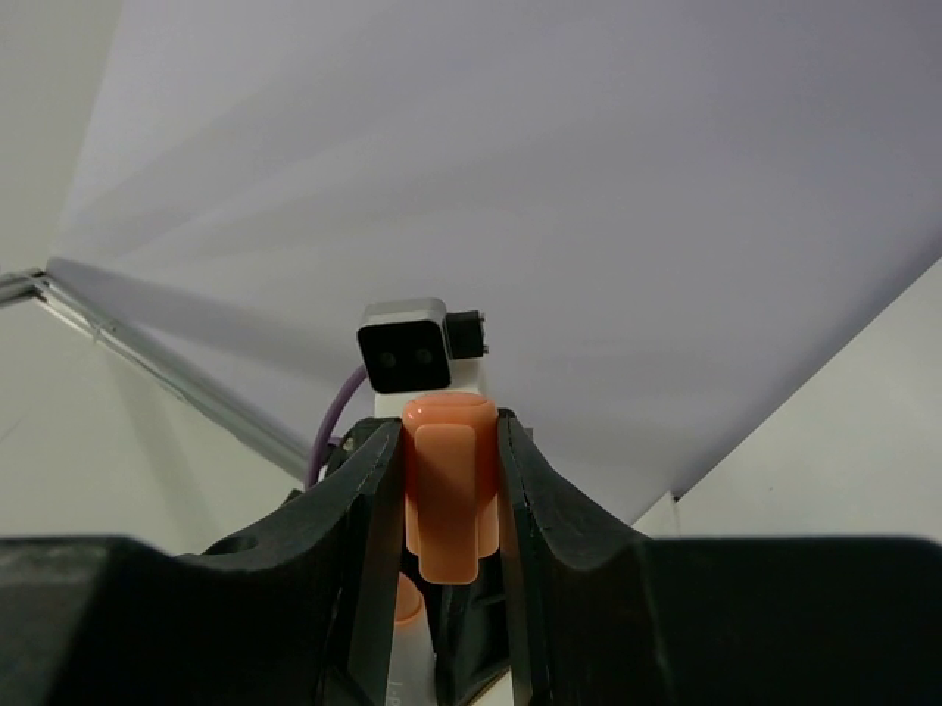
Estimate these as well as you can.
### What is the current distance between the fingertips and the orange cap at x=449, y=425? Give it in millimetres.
That's about 21 millimetres.

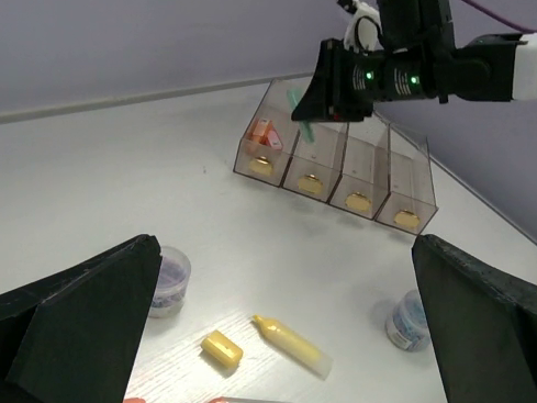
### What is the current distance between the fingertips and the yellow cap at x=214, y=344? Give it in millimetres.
That's about 332 millimetres.

